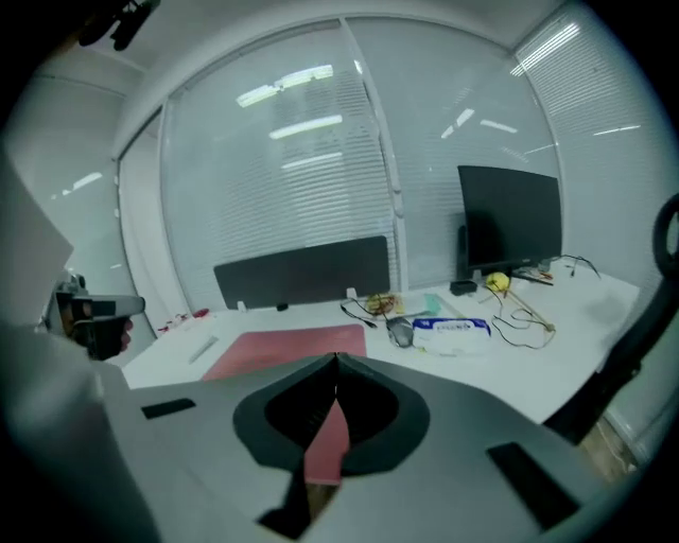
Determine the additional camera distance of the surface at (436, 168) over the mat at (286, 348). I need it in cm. 9.5 cm
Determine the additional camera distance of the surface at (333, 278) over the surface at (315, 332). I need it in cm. 15.1 cm
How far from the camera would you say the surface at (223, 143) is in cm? 52.9 cm
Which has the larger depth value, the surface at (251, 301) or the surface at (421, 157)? the surface at (251, 301)
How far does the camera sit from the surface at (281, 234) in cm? 63.6 cm
